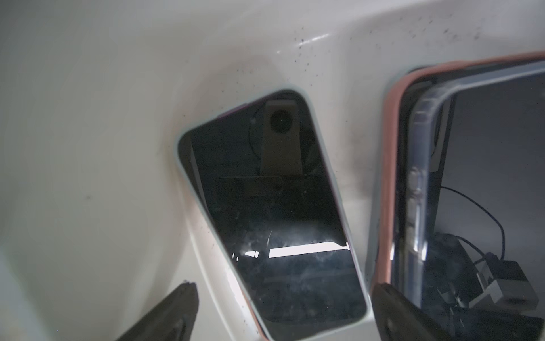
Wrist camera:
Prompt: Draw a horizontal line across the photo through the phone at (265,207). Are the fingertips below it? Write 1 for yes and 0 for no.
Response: 1

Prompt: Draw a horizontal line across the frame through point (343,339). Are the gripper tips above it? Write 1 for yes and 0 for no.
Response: 1

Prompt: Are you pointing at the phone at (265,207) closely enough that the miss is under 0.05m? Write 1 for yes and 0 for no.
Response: 1

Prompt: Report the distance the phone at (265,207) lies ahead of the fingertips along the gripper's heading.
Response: approximately 1.5in

